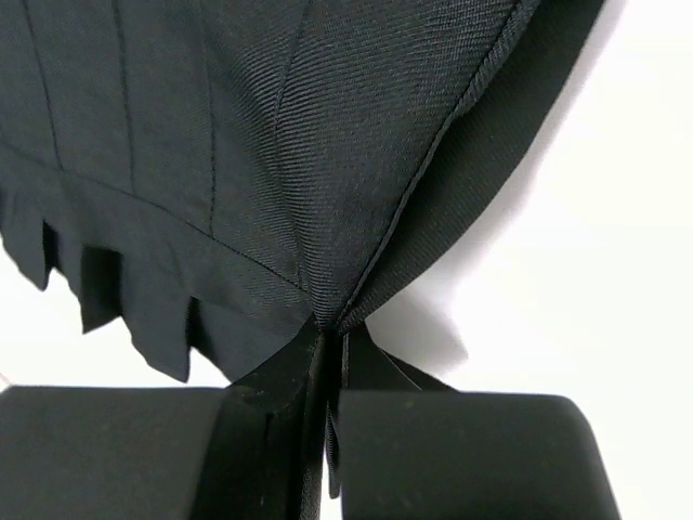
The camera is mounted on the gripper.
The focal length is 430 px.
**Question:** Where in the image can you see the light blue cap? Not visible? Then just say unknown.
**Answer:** unknown

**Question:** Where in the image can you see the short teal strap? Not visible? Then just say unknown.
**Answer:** unknown

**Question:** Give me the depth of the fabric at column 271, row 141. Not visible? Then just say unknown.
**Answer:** About 126 millimetres.

